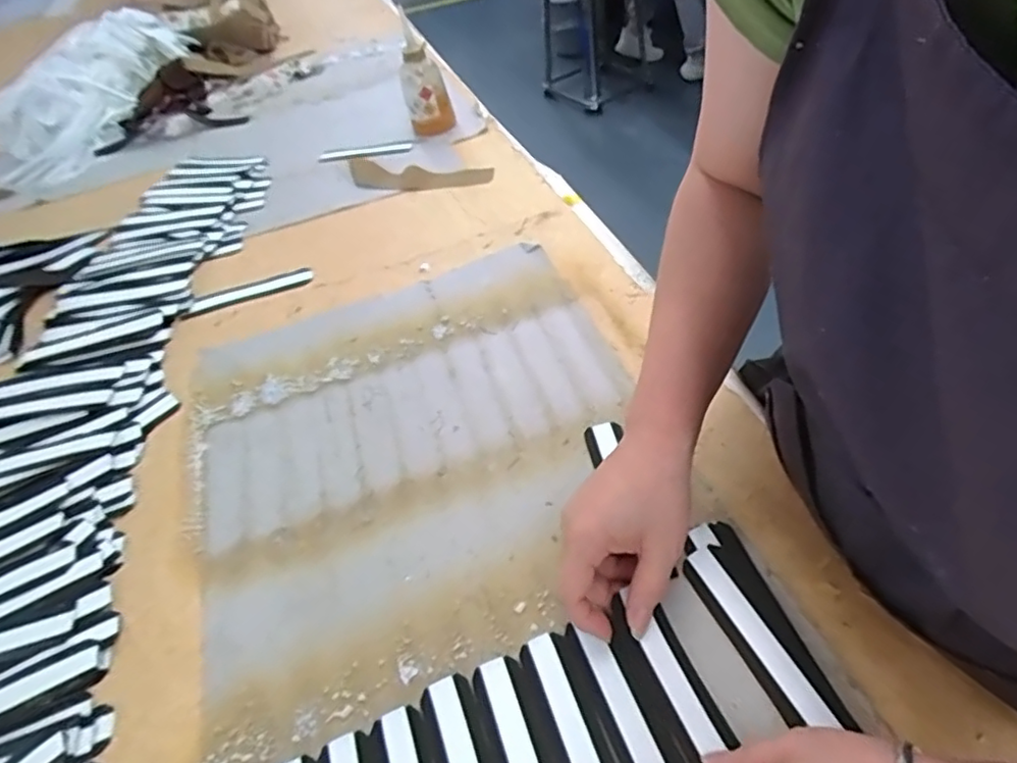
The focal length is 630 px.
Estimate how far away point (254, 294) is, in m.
0.69
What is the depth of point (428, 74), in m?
0.88
